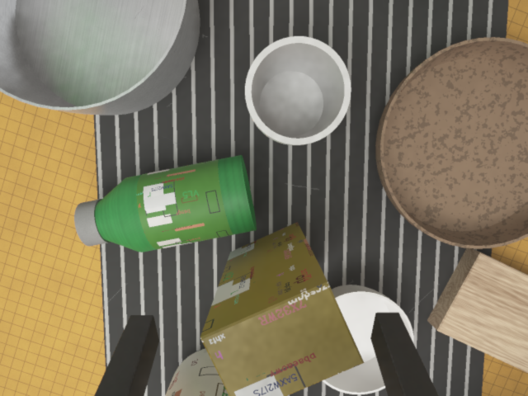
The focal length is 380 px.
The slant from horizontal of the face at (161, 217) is 5 degrees.
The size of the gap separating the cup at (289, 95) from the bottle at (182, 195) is 0.8 inches.
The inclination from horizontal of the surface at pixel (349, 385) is 84 degrees.
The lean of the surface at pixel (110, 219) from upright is 60 degrees.
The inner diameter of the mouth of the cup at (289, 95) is 2.1 inches.
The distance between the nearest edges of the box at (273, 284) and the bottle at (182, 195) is 0.5 inches.
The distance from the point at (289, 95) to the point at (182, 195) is 4.1 inches.
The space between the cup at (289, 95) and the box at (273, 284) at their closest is 2.2 inches.
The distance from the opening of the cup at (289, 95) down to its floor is 2.0 inches.
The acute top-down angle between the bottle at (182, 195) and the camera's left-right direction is 11 degrees.
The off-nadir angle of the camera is 6 degrees.
